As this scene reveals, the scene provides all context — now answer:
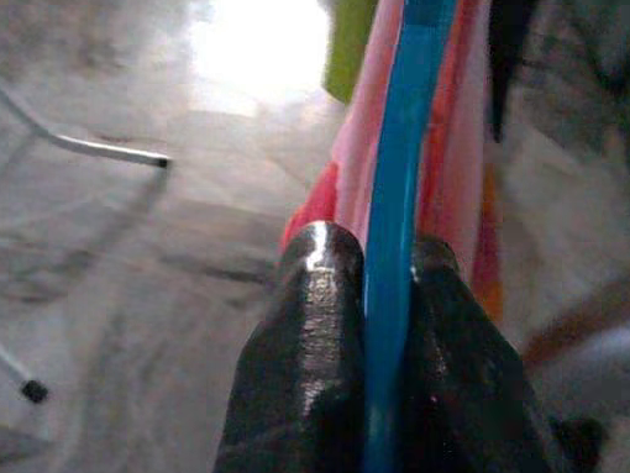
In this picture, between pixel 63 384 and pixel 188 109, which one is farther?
pixel 188 109

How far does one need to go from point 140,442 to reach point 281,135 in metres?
0.663

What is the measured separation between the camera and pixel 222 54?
4.153ft

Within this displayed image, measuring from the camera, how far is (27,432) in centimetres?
72.1

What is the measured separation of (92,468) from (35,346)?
8.85 inches

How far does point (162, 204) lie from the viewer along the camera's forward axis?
96.3cm

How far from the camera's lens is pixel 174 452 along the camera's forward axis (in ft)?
2.341

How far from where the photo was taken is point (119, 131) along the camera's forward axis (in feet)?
3.522

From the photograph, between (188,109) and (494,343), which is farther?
(188,109)

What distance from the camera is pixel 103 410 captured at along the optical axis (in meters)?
0.743

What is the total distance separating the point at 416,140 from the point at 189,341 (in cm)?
79.1

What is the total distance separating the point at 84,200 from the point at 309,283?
99.4 cm

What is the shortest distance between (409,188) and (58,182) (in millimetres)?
1049

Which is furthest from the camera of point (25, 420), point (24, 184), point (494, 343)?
point (24, 184)

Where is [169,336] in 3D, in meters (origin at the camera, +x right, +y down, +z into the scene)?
(-0.234, 0.161, 0.815)

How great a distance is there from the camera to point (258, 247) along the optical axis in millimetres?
916

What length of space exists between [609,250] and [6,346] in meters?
1.088

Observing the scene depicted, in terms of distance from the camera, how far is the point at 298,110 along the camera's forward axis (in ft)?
3.784

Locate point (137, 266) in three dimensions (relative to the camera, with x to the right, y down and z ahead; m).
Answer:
(-0.311, 0.052, 0.883)

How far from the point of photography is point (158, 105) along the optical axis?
3.723ft

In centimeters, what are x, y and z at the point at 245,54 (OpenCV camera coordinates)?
(-18.0, -46.8, 127.2)

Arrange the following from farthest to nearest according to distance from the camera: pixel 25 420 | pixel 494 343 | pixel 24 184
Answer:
pixel 24 184 → pixel 25 420 → pixel 494 343

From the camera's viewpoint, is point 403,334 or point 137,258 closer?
point 403,334
